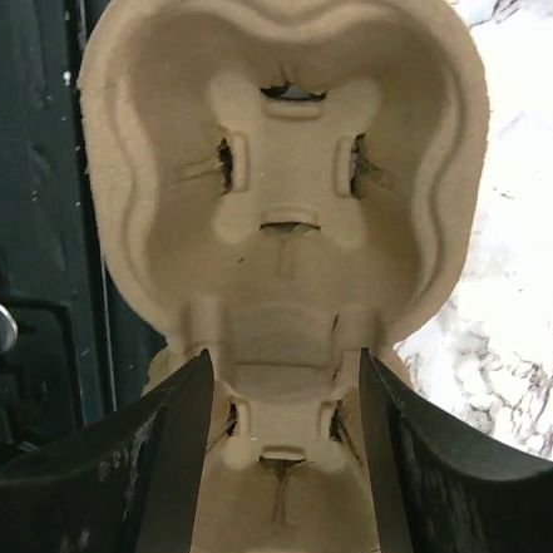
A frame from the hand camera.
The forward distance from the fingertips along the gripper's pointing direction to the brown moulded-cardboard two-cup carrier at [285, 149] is 67 mm.
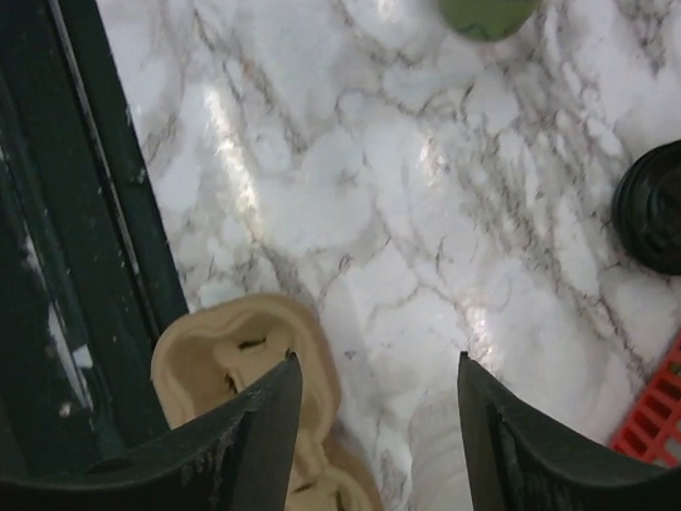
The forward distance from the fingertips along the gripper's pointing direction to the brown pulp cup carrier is 112 mm.
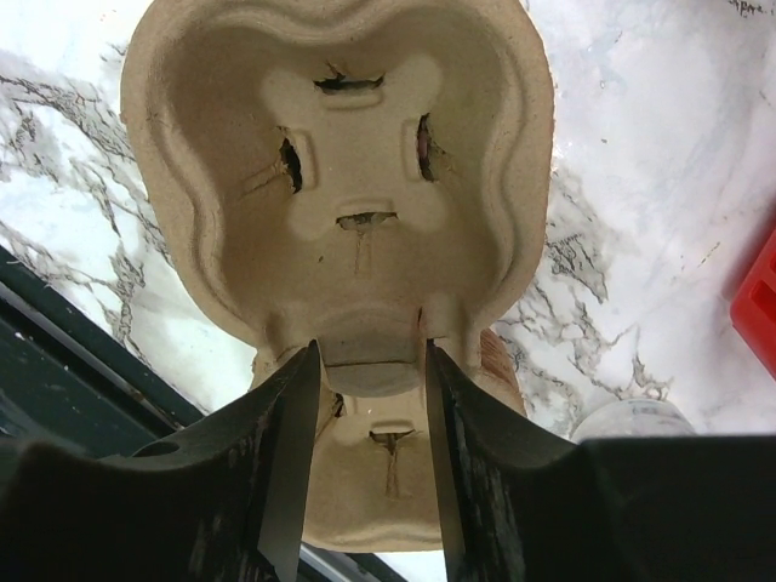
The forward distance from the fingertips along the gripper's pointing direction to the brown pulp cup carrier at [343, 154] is 54 mm.
